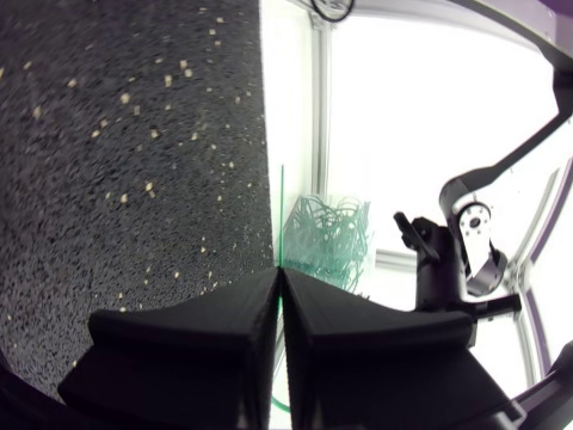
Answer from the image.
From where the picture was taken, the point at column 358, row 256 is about 431 millimetres away.
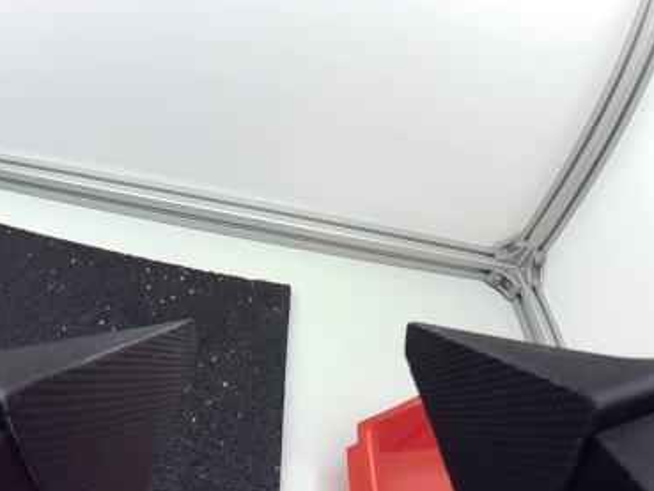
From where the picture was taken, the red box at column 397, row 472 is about 352 millimetres away.
